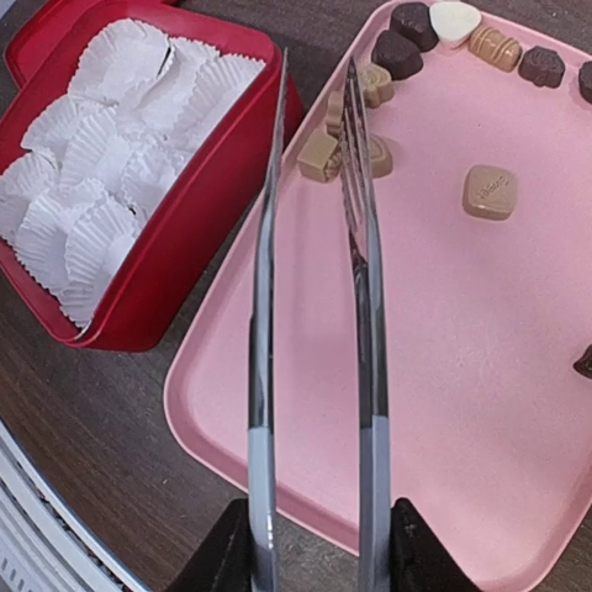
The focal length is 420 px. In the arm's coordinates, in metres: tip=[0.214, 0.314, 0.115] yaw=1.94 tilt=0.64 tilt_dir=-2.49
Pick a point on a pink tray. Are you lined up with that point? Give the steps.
Pink tray: at (444, 407)
Going straight down, the gripper lands at: (365, 447)
Error right in the image ≈ 0.039 m
Error up in the image ≈ 0.019 m
Image right, in the arm's axes = (cos(yaw), sin(yaw)) = (cos(1.94), sin(1.94)) = (-0.361, 0.933)
Image up, in the arm's axes = (-sin(yaw), cos(yaw)) = (-0.933, -0.361)
Move = error right · image right + error up · image up = 0.039 · (-0.361, 0.933) + 0.019 · (-0.933, -0.361) = (-0.032, 0.030) m
New position = tip + move = (0.214, 0.314) + (-0.032, 0.030) = (0.182, 0.344) m
Distance to move = √((-0.032)² + 0.030²) = 0.044 m
Lined up (within 0.02 m)? 0.044 ≥ 0.02, so no
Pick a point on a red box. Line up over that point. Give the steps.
Red box: at (179, 234)
Going straight down, the gripper lands at: (365, 447)
Error right in the image ≈ -0.082 m
Error up in the image ≈ 0.102 m
Image right, in the arm's axes = (cos(yaw), sin(yaw)) = (cos(1.94), sin(1.94)) = (-0.361, 0.933)
Image up, in the arm's axes = (-sin(yaw), cos(yaw)) = (-0.933, -0.361)
Move = error right · image right + error up · image up = -0.082 · (-0.361, 0.933) + 0.102 · (-0.933, -0.361) = (-0.066, -0.113) m
New position = tip + move = (0.214, 0.314) + (-0.066, -0.113) = (0.148, 0.201) m
Distance to move = √((-0.066)² + (-0.113)²) = 0.131 m
Already lined up (within 0.02 m)? 0.131 ≥ 0.02, so no
